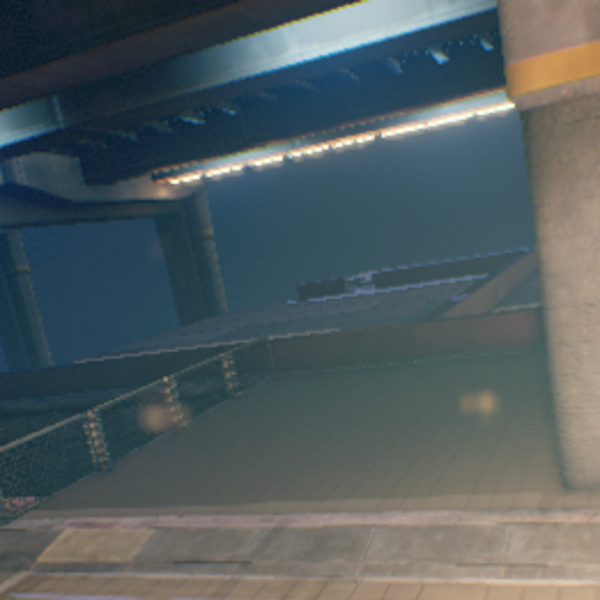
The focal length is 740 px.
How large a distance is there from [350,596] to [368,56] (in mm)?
15464

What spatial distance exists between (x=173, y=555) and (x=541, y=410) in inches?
262

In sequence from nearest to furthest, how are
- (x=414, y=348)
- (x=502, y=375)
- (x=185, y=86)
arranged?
(x=502, y=375) < (x=414, y=348) < (x=185, y=86)

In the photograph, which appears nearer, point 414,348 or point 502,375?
point 502,375

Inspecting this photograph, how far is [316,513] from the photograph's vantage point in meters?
9.23

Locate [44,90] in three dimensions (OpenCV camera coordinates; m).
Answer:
(-5.61, -4.45, 17.71)

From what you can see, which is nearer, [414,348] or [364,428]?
[364,428]

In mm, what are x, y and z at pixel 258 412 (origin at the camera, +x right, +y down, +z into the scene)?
(-871, 2593, 16115)

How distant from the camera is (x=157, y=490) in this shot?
11758 mm

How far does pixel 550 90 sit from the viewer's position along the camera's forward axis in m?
8.07

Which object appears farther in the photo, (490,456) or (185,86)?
(185,86)

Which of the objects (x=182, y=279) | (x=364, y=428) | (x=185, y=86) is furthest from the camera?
(x=182, y=279)

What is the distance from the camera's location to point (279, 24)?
1561 cm

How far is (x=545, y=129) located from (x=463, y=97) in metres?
22.4

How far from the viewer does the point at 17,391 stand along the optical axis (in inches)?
964

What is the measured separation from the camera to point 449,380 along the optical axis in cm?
1579

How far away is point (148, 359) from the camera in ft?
72.7

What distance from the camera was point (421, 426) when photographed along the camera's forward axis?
1260cm

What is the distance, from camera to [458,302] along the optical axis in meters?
21.4

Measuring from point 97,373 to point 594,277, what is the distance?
17842 millimetres

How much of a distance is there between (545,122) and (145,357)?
53.1 feet

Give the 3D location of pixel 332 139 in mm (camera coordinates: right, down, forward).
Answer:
(1688, -7326, 36728)
